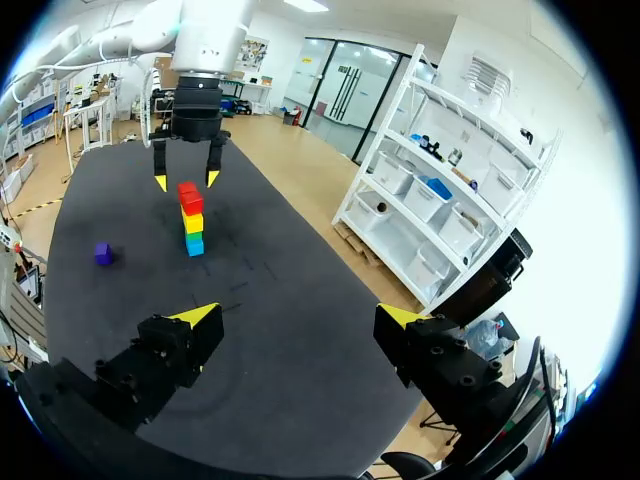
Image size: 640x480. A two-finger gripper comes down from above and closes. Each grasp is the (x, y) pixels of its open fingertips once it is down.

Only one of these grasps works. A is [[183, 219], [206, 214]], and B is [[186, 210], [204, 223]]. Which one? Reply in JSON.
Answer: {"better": "A", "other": "finger_hits_object"}

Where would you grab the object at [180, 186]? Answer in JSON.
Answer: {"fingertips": [[176, 210], [203, 205]]}

